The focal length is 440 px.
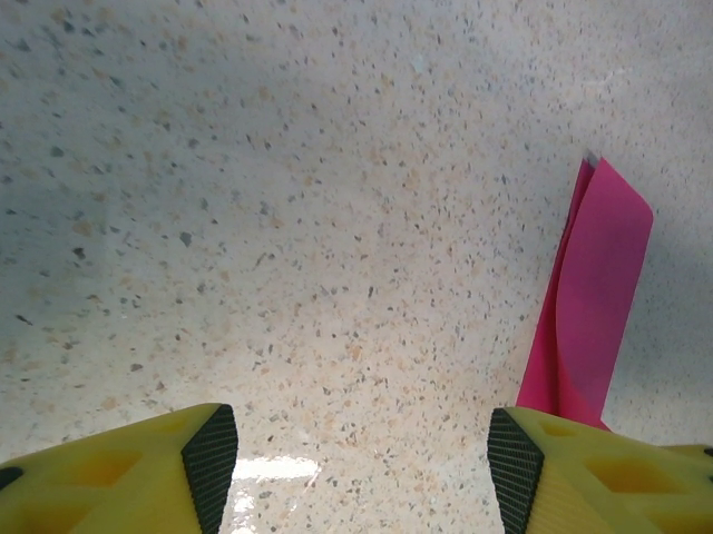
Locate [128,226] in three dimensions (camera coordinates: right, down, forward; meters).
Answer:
(-0.064, -0.011, 0.122)

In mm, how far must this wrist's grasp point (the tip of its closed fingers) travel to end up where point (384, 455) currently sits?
101

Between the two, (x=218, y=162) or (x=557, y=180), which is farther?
(x=557, y=180)

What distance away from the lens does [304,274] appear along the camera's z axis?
15.5 centimetres

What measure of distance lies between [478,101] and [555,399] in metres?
0.177

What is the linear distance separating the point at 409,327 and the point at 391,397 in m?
0.030

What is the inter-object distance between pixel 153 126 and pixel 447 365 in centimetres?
15.3

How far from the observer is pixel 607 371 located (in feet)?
0.970

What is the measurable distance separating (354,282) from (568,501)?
11.5 centimetres

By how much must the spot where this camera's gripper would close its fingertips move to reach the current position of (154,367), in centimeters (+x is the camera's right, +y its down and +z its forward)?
(-6.1, -0.4, 3.5)

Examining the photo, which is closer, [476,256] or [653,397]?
[476,256]

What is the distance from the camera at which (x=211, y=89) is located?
13.2cm

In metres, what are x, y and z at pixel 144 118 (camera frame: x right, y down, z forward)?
(-0.060, -0.042, 0.122)

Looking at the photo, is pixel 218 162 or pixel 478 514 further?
pixel 478 514

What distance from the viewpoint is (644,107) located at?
304 mm

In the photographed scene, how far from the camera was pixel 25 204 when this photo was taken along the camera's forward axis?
10.8 centimetres

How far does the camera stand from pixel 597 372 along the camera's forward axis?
28.7cm

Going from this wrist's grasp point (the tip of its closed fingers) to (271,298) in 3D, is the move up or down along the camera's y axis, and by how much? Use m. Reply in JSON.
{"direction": "up", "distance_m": 0.023}

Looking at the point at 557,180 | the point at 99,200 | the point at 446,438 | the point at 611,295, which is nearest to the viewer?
the point at 99,200

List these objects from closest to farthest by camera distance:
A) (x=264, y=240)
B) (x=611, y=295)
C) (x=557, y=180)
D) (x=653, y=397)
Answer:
(x=264, y=240) < (x=557, y=180) < (x=611, y=295) < (x=653, y=397)

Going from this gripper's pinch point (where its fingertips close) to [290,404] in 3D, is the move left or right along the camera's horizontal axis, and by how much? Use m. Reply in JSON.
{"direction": "left", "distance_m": 0.025}

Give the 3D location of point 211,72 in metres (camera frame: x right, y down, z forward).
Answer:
(-0.045, -0.059, 0.132)

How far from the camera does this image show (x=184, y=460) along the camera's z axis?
0.226ft

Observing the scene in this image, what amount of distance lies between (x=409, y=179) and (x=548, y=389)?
0.518ft

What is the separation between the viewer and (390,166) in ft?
0.573

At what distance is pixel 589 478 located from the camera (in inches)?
2.41

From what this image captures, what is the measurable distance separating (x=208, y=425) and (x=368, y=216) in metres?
0.108
